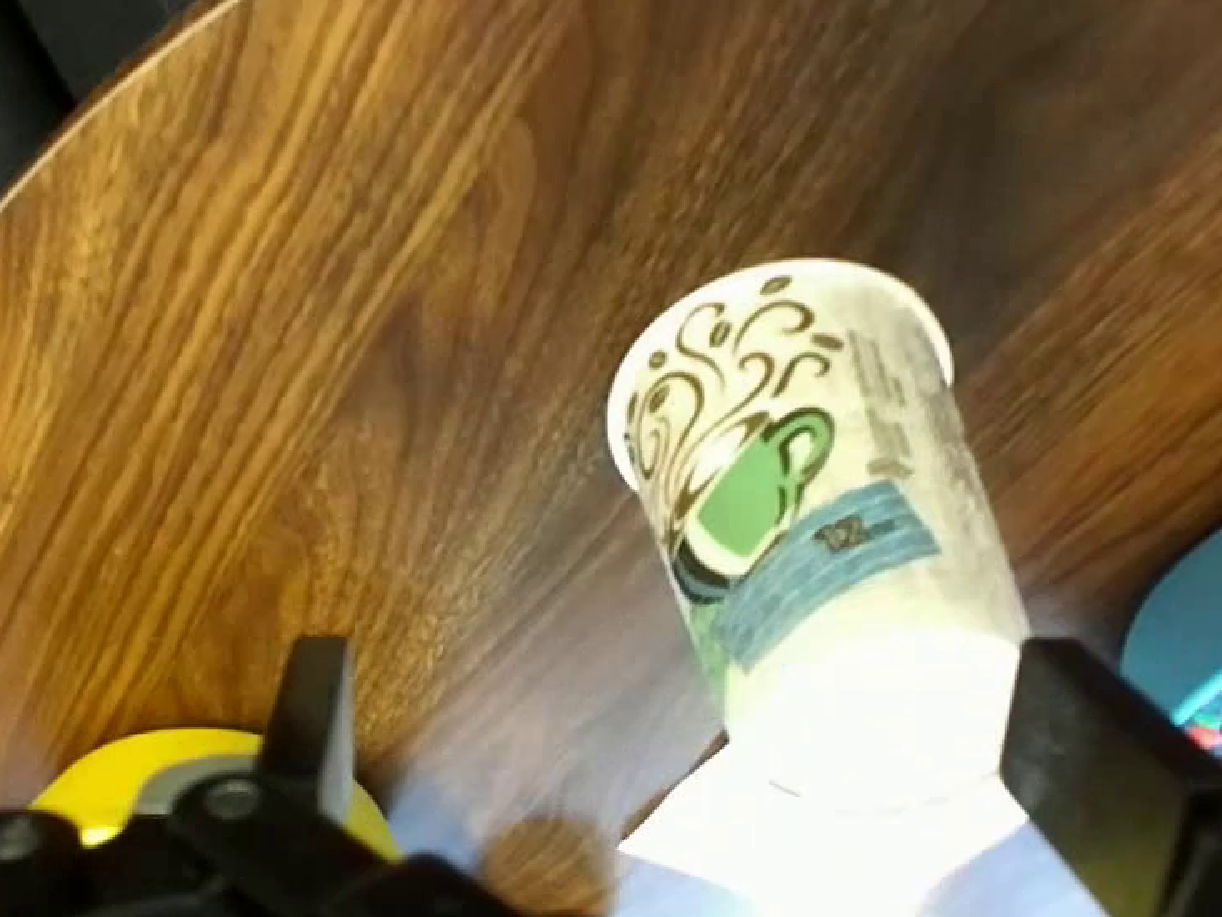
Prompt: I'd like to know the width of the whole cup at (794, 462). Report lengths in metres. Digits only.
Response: 0.068

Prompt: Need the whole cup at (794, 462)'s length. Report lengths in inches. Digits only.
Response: 5.1

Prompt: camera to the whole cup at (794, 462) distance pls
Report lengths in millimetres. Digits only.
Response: 260

